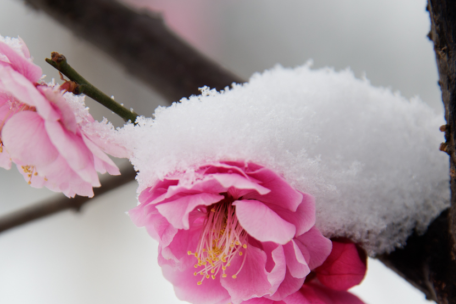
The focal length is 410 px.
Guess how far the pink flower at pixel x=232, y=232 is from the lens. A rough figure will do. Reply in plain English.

The distance between the lens and the pink flower at pixel x=232, y=232 is 5cm.

